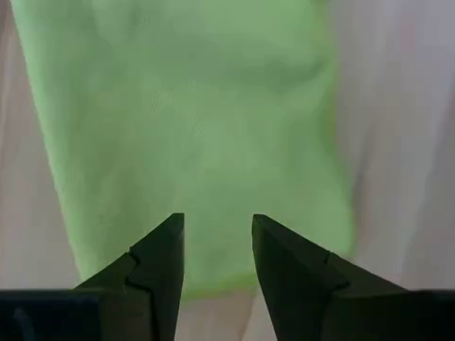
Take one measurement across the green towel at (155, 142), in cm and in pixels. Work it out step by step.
True size ≈ 14.5 cm
Opposite edges: (48, 154), (333, 124)
Apparent size = √((333 - 48)² + (154 - 124)²) = 287 px
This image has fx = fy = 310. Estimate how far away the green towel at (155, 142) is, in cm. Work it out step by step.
Depth = focal length · true size / apparent size = 310 · 14.5 / 287 = 15.7 cm
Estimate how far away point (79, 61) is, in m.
0.14
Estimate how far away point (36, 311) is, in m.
0.04
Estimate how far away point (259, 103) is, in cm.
15.6
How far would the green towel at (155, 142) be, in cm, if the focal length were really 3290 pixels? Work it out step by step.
Depth = focal length · true size / apparent size = 3290 · 14.5 / 287 = 166.2 cm
